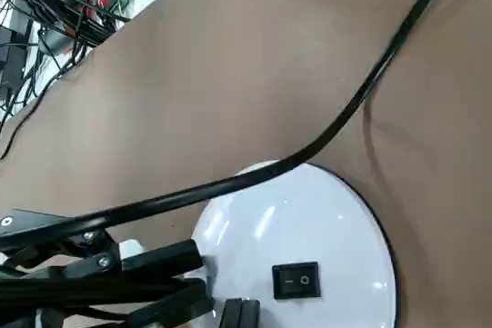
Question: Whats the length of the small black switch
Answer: Approximately 2.5 cm

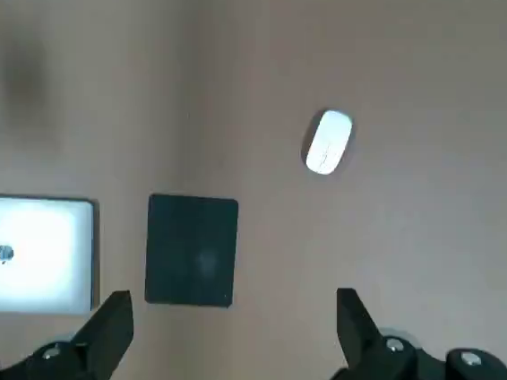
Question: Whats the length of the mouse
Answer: Approximately 11.4 cm

